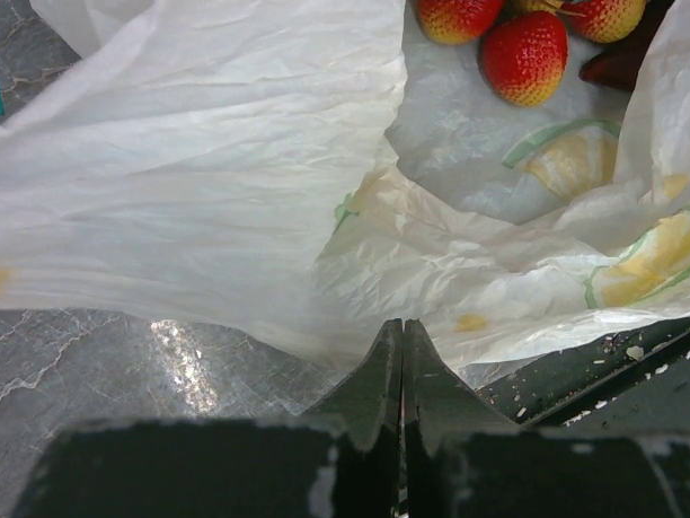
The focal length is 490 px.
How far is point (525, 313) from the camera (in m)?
0.178
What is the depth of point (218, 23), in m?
0.132
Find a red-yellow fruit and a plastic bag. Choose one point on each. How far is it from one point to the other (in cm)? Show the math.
Red-yellow fruit: pixel (527, 44), depth ~ 20.3 cm
Plastic bag: pixel (155, 198), depth ~ 13.9 cm
Offset across the image ~ 14.3 cm
Depth offset = 20.3 - 13.9 = 6.4 cm
Straight-line distance = sqrt(offset across the image**2 + depth offset**2) = sqrt(14.3**2 + 6.4**2) = 15.7 cm
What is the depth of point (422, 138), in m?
0.222
